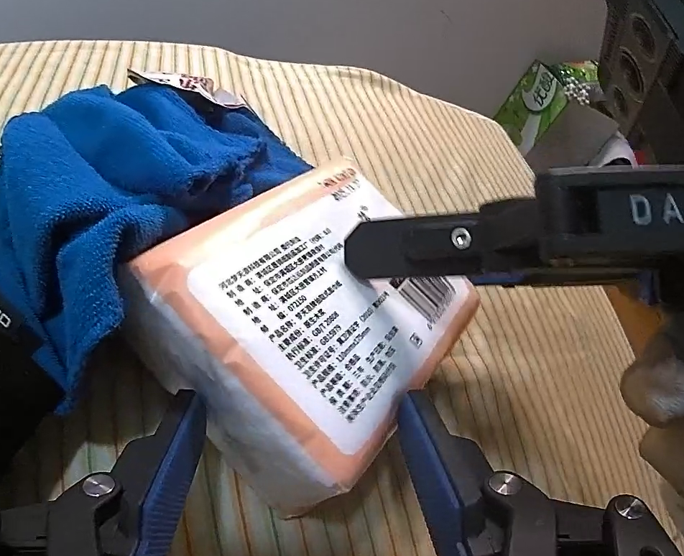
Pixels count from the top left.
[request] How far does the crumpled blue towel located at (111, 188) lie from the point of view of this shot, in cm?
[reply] roughly 11.9 centimeters
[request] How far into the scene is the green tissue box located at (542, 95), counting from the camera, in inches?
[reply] roughly 26.5 inches
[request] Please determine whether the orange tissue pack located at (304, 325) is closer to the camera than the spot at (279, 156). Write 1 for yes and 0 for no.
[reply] 1
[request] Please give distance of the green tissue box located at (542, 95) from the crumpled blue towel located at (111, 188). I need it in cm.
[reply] roughly 75.6 centimeters
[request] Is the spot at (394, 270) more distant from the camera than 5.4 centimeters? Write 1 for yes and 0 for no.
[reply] 1
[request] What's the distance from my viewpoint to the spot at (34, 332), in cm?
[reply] roughly 10.1 centimeters
